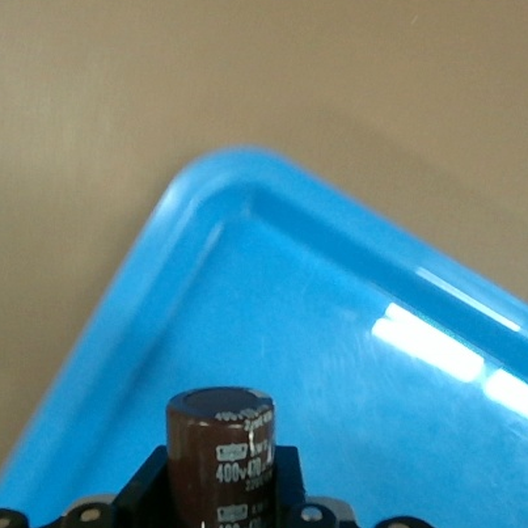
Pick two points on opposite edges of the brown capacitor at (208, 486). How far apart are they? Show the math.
True size ≈ 2.7 cm
Endpoints: (170, 487), (275, 486)
Apparent size = √((275 − 170)² + (487 − 486)²) = 105 px
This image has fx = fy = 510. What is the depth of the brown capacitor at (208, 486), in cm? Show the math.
Distance = focal length × true size ÷ apparent size = 510 × 2.7 ÷ 105 = 13.1 cm
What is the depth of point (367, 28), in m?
0.244
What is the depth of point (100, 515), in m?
0.115
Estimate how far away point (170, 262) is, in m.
0.222
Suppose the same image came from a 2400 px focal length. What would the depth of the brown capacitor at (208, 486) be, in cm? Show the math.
Distance = focal length × true size ÷ apparent size = 2400 × 2.7 ÷ 105 = 61.7 cm
